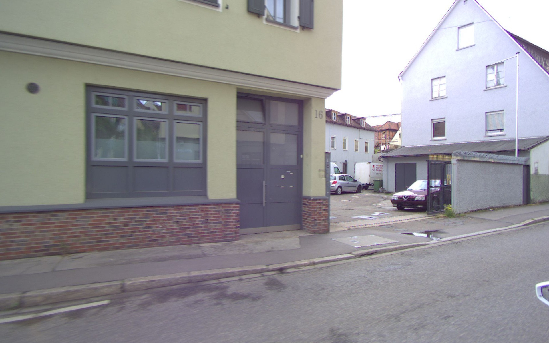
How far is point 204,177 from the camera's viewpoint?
6118 mm

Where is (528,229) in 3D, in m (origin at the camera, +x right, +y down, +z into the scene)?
(7.55, 1.62, 8.42)

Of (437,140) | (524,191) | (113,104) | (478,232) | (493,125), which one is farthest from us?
(437,140)

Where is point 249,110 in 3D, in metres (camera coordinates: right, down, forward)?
(-0.66, -1.50, 6.91)

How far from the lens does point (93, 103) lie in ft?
17.1

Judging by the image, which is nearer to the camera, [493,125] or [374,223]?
[374,223]

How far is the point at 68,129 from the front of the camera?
4943 mm

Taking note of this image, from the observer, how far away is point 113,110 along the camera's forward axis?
532 cm

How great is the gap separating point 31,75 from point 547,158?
2450 centimetres

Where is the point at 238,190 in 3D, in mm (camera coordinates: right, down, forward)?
(-887, 377, 6623)

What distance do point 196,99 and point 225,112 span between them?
667 millimetres

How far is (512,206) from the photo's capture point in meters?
13.3

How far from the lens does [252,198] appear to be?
6.80 metres

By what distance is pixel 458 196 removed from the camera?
37.4 feet

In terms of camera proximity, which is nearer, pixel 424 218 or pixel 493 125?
pixel 424 218

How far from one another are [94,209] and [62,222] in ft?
1.67

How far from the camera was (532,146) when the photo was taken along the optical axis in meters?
16.1

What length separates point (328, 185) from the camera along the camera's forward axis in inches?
295

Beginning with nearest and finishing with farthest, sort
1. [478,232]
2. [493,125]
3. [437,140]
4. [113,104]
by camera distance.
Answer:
[113,104] → [478,232] → [493,125] → [437,140]

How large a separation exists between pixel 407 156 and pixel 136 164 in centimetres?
2027

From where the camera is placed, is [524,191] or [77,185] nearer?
[77,185]

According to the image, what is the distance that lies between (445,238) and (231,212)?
5.42 m

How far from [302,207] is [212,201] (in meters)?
2.53
